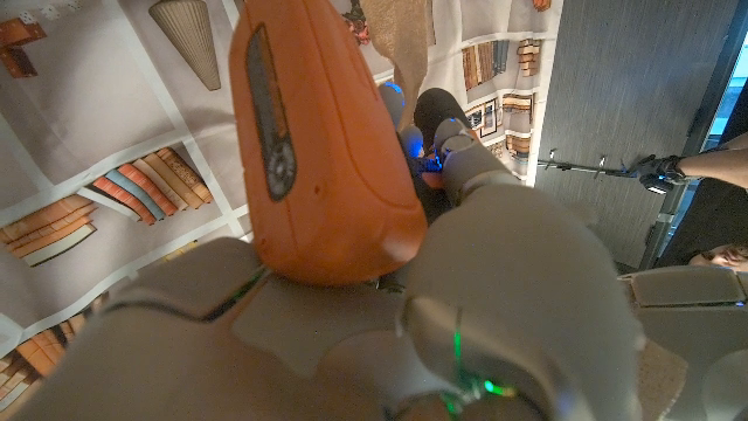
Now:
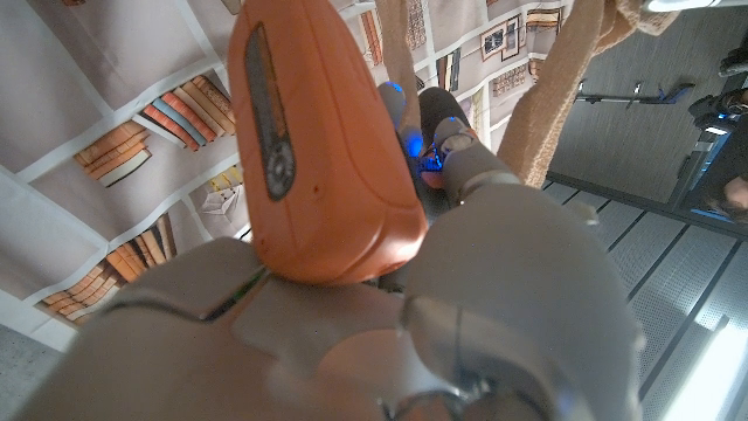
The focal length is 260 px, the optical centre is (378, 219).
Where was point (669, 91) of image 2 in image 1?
[630, 166]
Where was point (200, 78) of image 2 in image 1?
[165, 151]
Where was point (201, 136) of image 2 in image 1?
[160, 209]
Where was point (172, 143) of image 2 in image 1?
[124, 216]
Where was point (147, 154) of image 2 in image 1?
[91, 229]
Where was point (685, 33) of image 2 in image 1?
[640, 116]
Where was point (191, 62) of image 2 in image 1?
[156, 134]
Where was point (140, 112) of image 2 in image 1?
[88, 185]
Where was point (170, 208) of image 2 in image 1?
[111, 287]
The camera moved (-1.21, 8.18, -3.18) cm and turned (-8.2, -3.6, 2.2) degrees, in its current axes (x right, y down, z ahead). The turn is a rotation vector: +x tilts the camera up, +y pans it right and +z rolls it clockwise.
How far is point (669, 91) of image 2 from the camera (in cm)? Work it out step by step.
In image 1: (630, 166)
Lens distortion: small, but non-square pixels can throw off triangulation
Estimated depth ≈ 140.1 cm
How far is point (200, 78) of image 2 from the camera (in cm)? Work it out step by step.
In image 1: (165, 151)
Lens distortion: small, but non-square pixels can throw off triangulation
Estimated depth ≈ 48.5 cm
